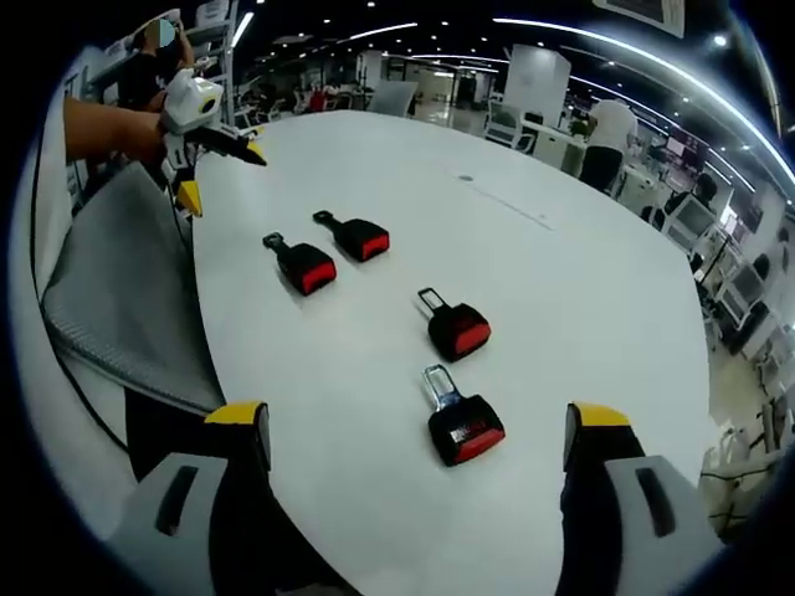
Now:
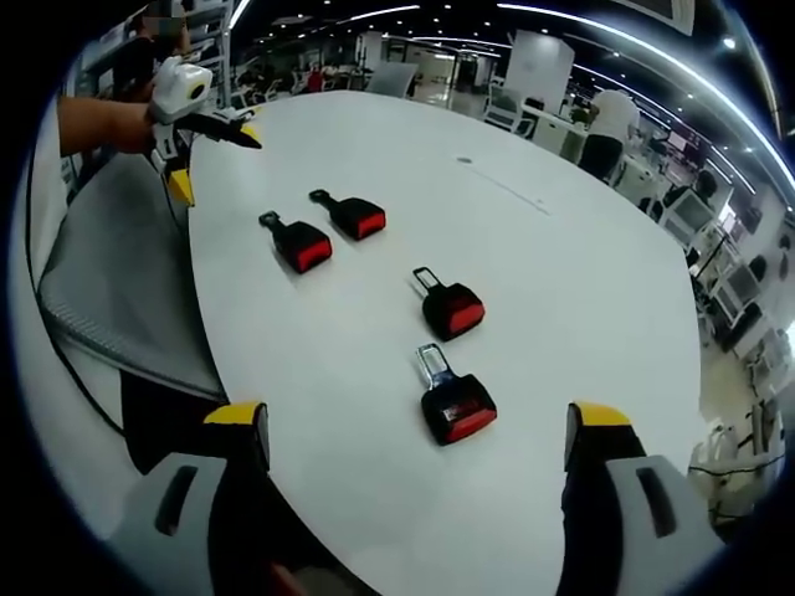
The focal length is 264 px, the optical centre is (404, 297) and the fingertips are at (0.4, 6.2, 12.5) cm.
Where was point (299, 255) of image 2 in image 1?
[304, 277]
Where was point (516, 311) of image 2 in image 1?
[520, 328]
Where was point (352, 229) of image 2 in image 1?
[356, 250]
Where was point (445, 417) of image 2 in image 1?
[452, 439]
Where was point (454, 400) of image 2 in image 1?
[461, 421]
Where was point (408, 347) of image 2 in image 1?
[413, 368]
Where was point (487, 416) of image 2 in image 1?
[495, 436]
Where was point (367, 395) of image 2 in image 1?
[373, 416]
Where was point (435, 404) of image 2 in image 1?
[442, 425]
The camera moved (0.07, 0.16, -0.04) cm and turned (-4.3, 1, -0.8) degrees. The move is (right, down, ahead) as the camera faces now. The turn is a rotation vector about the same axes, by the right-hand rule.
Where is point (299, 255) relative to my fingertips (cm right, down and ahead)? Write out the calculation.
Same point in image 1: (304, 277)
Lens distortion: small
With the camera's turn undone = (304, 277) rotated by (4.3, -1, 0.8) degrees = (298, 255)
Shift in x = 298 - 299 = -1 px, too small to triangulate
Estimated depth: about 27.1 cm
Right of the camera: about -11.4 cm
Down from the camera: about -4.7 cm
From the fingertips = (right, down, depth) - fingertips = (-11.4, -4.7, 27.1) - (0.4, 6.2, 12.5) = (-11.8, -10.9, 14.6) cm
Would the fingertips close on that exact spot? no
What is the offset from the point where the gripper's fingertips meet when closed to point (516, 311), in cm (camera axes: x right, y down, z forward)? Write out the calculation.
Same point in image 1: (520, 328)
Lens distortion: small
With the camera's turn undone = (520, 328) rotated by (4.3, -1, 0.8) degrees = (514, 309)
Shift in x = 514 - 516 = -2 px, too small to triangulate
Estimated depth: about 29.2 cm
Right of the camera: about 13.2 cm
Down from the camera: about 1.6 cm
From the fingertips = (right, down, depth) - fingertips = (13.2, 1.6, 29.2) - (0.4, 6.2, 12.5) = (12.8, -4.6, 16.7) cm
Would the fingertips close on that exact spot? no
